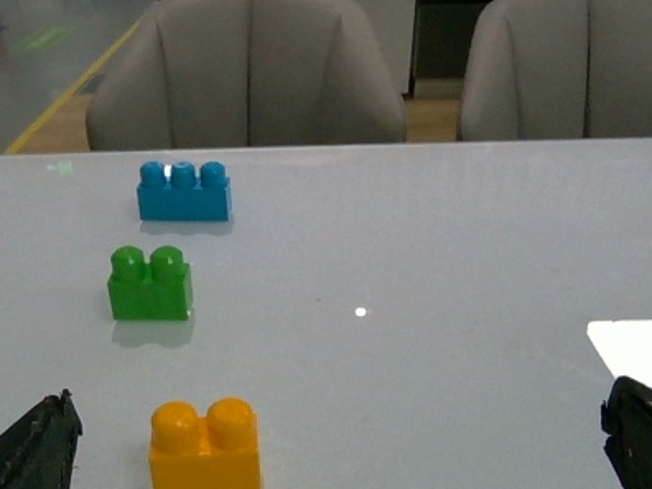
(1) In OpenGL-style texture coordinates with v = 0 at the bottom of the image, which has the greater v, the green two-stud brick near column 150, row 287 or the yellow block near column 206, row 450?
A) the yellow block
B) the green two-stud brick
Solution: B
(2) In pixel coordinates with the origin at the top-left and y increasing downward, which has the larger y value: the green two-stud brick near column 150, row 287 or the yellow block near column 206, row 450?
A) the green two-stud brick
B) the yellow block
Solution: B
